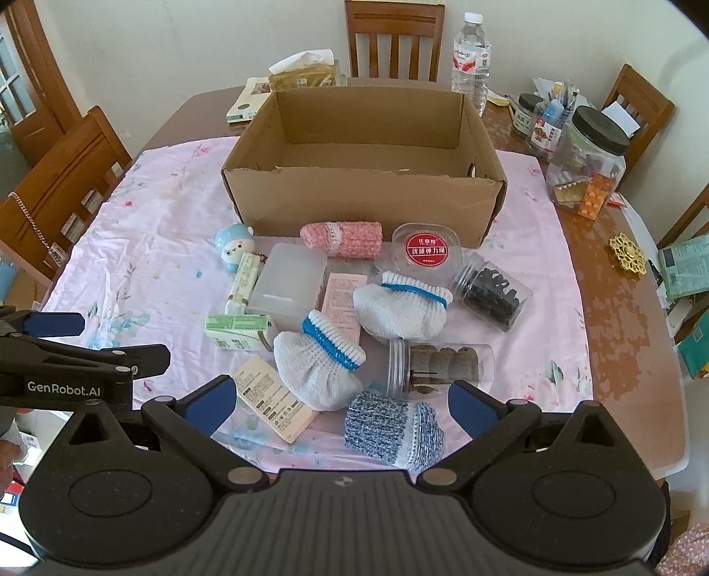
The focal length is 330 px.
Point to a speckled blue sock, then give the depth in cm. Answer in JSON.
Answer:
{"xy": [390, 428], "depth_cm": 23.7}

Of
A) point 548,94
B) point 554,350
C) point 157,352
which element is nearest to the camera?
point 157,352

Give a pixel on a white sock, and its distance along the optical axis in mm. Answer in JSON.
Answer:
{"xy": [317, 368], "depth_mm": 263}

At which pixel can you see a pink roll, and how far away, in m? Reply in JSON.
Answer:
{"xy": [341, 239], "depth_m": 0.323}

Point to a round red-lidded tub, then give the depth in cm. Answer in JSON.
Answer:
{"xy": [428, 251], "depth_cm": 32.5}

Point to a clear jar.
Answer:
(439, 366)

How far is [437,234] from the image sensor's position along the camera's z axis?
1.101 feet

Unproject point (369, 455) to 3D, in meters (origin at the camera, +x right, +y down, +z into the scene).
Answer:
(0.022, 0.122, 0.248)

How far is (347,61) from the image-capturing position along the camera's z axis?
1.13m

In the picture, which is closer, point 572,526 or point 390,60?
point 572,526

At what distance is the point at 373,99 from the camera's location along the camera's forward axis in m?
0.42

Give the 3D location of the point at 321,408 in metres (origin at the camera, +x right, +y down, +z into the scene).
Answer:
(-0.018, 0.087, 0.266)

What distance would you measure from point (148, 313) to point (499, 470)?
0.40 meters

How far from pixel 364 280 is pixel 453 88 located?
46.7 cm

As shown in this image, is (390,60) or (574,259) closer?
(574,259)

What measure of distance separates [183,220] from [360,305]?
0.31m

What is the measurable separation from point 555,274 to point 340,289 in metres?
0.27

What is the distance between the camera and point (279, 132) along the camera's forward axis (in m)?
0.46

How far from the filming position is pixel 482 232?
0.34 meters

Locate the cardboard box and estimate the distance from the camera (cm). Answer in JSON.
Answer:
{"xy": [364, 200], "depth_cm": 32.3}

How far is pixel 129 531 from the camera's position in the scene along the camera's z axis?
0.113 ft

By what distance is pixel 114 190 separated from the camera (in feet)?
1.64

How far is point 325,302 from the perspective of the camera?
0.32 metres
